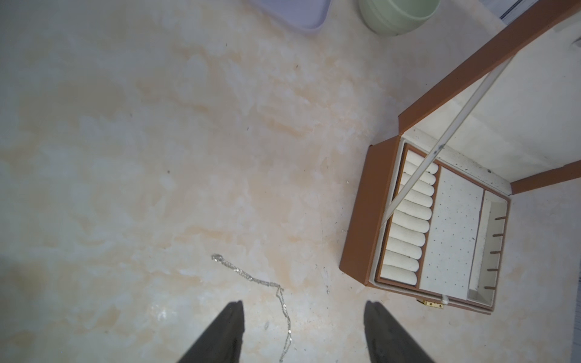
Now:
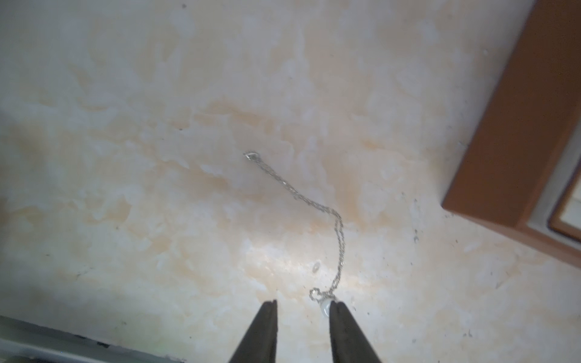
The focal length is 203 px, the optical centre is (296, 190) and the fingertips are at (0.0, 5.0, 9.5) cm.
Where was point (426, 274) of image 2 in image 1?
[337, 312]
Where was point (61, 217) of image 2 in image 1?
[52, 334]
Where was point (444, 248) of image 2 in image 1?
[345, 293]
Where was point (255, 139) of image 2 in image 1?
[219, 247]
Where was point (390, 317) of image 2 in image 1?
[319, 348]
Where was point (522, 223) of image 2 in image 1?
[366, 281]
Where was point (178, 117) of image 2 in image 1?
[162, 240]
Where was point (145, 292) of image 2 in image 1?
out of view
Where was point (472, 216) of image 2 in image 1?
[351, 276]
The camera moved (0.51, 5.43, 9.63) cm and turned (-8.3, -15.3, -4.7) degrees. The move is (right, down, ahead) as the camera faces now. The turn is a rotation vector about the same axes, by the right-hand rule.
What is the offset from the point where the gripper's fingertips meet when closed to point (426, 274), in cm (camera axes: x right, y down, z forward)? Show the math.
Same point in image 1: (337, 312)
Lens distortion: small
Without the rotation = (337, 312) rotated by (8.3, 15.3, 4.7) degrees = (383, 288)
Parallax in x = 383 - 426 = -43 px
Pixels from centre = 383 - 296 = 87 px
Depth = (focal length * move right - pixels from centre * move ahead) / parallax = (203 * 0.51 - 87 * 9.63) / (-43) = (103.53 - 837.81) / (-43) = -734.28 / (-43) = 17.1 cm
Right of the camera ≈ 10.9 cm
Down from the camera ≈ 6.6 cm
Offset = (right, down, depth) - fingertips = (10.9, 6.6, 17.1) - (0.0, 5.0, 9.5) = (10.9, 1.6, 7.6) cm
Between the fingers? no
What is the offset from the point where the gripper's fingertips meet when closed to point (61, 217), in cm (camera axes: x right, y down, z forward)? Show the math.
Same point in image 1: (52, 334)
Lens distortion: small
Without the rotation = (52, 334) rotated by (8.3, 15.3, 4.7) degrees = (158, 256)
Parallax in x = 158 - 61 = 97 px
Pixels from centre = 158 - 296 = -138 px
Depth = (focal length * move right - pixels from centre * move ahead) / parallax = (203 * 0.51 - (-138) * 9.63) / 97 = (103.53 - (-1328.94)) / 97 = 1432.47 / 97 = 14.8 cm
Right of the camera ≈ -17.2 cm
Down from the camera ≈ 1.7 cm
Offset = (right, down, depth) - fingertips = (-17.2, 1.7, 14.8) - (0.0, 5.0, 9.5) = (-17.2, -3.3, 5.3) cm
Between the fingers? no
